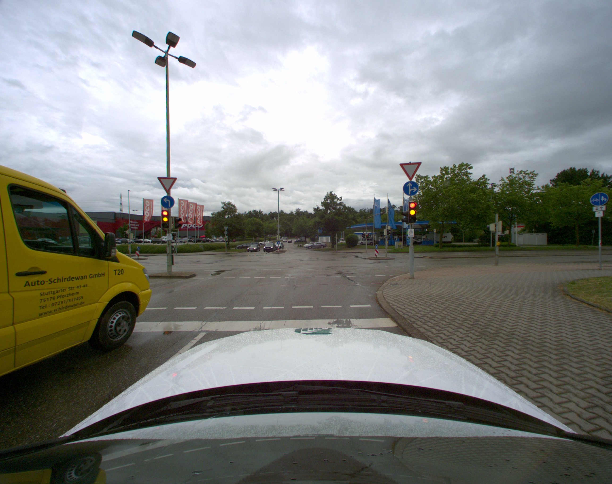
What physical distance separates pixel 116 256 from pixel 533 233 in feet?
230

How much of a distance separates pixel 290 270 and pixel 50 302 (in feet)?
35.5

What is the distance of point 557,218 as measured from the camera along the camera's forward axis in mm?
41530

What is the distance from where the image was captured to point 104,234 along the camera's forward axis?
3195mm

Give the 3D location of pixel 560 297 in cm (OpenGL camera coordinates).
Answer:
(583, -130, -532)

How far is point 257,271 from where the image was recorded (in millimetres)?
12979

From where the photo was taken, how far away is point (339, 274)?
1100 centimetres

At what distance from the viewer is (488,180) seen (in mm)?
30974

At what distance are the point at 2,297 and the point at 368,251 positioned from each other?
36042mm

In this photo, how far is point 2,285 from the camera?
2.05 m

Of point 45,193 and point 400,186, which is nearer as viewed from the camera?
point 45,193

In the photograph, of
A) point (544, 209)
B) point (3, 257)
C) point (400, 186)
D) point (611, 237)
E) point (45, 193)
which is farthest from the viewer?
point (611, 237)

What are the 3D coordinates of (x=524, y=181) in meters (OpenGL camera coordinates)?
(32.30, 8.80, -34.53)

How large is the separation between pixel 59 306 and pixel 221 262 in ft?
58.0

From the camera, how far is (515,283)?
715cm

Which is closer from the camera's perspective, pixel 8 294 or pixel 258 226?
pixel 8 294

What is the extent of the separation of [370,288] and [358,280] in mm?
1691

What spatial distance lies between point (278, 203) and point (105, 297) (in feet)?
115

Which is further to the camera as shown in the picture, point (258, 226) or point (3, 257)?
point (258, 226)

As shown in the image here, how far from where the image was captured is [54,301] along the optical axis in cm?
249

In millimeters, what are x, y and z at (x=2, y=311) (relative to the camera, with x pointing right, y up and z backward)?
(-2758, -629, -2049)

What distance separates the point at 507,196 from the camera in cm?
3434

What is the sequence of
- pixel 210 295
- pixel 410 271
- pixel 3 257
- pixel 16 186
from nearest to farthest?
pixel 3 257 → pixel 16 186 → pixel 210 295 → pixel 410 271
